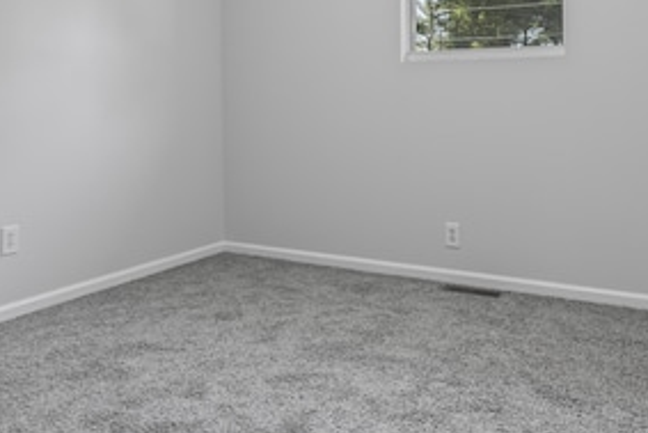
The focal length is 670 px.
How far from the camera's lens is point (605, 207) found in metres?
3.24

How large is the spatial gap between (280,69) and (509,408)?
2621 millimetres

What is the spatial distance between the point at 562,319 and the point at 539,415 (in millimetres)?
1000

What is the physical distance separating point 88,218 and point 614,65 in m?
2.82

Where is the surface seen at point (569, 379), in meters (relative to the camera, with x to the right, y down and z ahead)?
(0.88, 0.56, 2.46)

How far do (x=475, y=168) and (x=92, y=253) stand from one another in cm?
211

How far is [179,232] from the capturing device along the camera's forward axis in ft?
13.9

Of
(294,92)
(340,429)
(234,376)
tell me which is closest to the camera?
(340,429)

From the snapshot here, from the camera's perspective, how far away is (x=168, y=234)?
4.17 m

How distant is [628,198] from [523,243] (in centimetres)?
58

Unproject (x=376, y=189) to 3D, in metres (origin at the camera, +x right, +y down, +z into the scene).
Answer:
(0.31, -0.18, 3.93)

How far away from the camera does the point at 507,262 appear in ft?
11.7

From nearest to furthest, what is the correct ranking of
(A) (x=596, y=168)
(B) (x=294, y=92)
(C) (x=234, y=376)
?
1. (C) (x=234, y=376)
2. (A) (x=596, y=168)
3. (B) (x=294, y=92)

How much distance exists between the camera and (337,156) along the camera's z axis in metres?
4.04

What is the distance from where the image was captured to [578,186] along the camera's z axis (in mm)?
3294

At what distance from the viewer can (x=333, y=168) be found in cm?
407

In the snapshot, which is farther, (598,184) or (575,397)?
(598,184)

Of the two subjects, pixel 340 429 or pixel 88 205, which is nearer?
pixel 340 429

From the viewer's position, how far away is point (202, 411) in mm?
2279

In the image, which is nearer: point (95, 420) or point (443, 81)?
point (95, 420)

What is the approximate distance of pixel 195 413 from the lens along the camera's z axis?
226cm

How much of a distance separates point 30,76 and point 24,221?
0.70 meters

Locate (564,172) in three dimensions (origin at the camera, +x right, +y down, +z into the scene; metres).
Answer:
(1.22, -0.23, 3.32)
